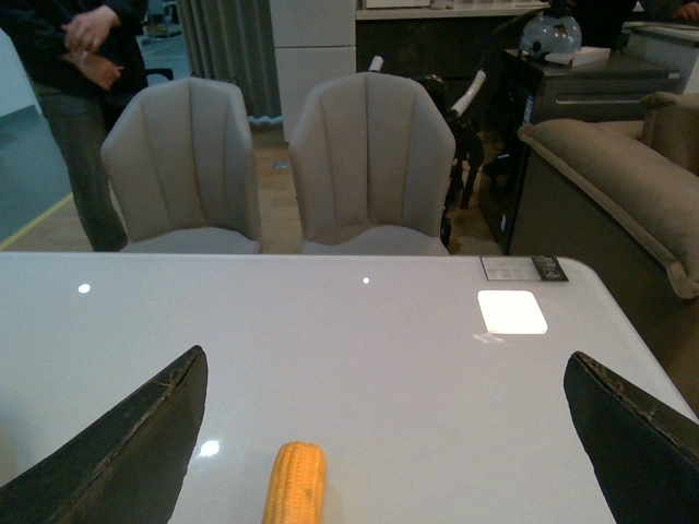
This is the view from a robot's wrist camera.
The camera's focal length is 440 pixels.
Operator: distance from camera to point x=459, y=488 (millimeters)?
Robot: 428 millimetres
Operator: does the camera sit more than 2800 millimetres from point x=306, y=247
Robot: No
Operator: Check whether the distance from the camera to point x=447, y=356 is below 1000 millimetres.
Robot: Yes
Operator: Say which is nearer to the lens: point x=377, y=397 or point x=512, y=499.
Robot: Point x=512, y=499
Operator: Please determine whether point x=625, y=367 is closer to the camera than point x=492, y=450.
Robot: No
